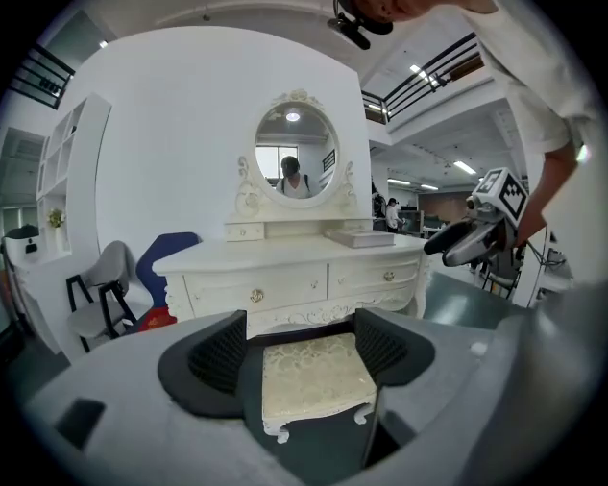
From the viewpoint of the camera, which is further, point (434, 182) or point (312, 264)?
point (434, 182)

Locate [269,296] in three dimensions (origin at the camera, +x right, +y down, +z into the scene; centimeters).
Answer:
(-9.2, 14.3, 37.1)

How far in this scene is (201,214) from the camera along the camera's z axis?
2.148 ft

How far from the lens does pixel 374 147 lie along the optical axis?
2732 mm

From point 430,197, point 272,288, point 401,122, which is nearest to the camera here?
point 272,288

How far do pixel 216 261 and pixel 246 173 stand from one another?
0.506 metres

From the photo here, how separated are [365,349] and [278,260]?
29.3cm

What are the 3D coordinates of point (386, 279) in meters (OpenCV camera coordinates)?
(0.273, 0.124, 0.437)

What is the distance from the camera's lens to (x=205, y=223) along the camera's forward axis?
2.190 feet

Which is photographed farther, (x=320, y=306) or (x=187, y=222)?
(x=187, y=222)

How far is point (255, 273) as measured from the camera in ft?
1.140

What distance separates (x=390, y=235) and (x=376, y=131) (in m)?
3.231

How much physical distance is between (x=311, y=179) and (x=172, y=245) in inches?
33.20

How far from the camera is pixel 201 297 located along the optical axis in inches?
12.48

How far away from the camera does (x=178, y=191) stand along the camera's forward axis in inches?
23.74

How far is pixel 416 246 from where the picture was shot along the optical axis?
16.71 inches

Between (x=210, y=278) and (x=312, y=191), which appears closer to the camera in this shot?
(x=210, y=278)

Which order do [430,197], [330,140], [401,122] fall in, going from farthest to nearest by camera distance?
[430,197] > [401,122] > [330,140]

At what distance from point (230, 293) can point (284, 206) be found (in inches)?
19.93

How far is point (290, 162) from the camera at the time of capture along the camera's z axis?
726 millimetres

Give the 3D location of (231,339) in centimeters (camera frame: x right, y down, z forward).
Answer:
(-3.8, 5.1, 6.3)

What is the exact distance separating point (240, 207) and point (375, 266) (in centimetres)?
63.6

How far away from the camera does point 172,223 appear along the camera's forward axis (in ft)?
2.062
